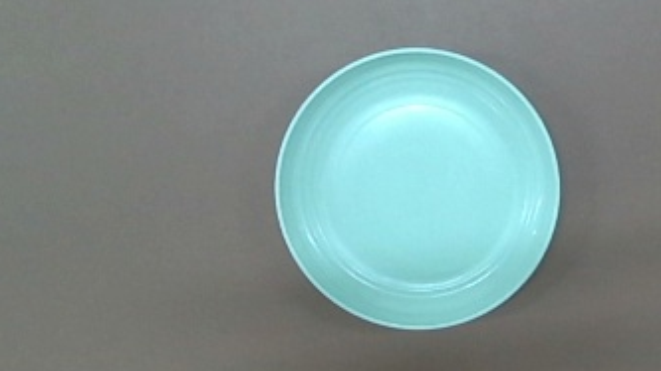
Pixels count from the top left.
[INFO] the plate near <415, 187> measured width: 7.7 inches.
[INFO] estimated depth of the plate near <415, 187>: 21.7 inches.
